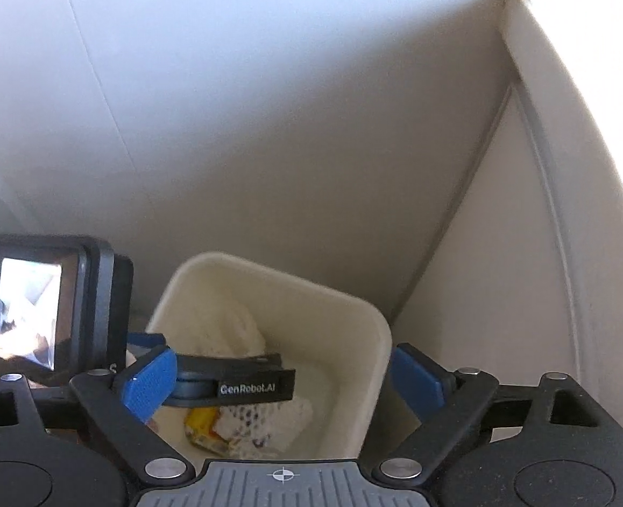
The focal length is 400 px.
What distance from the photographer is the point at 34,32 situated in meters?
0.290

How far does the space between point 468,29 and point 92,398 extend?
0.338m

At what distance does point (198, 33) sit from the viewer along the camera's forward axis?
0.301 meters

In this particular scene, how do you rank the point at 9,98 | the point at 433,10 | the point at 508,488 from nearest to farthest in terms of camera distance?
the point at 508,488 → the point at 433,10 → the point at 9,98

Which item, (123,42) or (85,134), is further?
(85,134)

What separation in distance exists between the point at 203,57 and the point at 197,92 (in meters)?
0.042

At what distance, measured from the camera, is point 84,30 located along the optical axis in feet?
0.971

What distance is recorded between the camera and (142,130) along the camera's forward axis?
0.404m

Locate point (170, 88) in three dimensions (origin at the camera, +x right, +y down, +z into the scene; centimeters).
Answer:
(-13.7, -16.3, 35.5)

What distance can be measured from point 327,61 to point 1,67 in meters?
0.372

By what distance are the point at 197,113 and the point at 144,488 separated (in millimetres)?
386

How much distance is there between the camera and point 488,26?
0.263 meters

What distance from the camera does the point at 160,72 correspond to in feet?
1.109

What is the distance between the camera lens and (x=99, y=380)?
8.3 centimetres

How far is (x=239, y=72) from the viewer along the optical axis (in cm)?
33.4

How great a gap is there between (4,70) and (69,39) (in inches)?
4.66

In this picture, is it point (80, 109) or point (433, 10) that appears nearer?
point (433, 10)

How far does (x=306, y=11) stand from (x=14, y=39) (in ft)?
1.025

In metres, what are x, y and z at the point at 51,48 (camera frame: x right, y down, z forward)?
(-0.264, -0.212, 0.309)

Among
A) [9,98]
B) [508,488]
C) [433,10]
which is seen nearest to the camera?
[508,488]

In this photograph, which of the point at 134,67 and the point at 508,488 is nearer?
the point at 508,488

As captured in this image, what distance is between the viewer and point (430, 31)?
280 millimetres

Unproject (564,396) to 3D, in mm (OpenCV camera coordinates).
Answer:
(59, 33, 75)
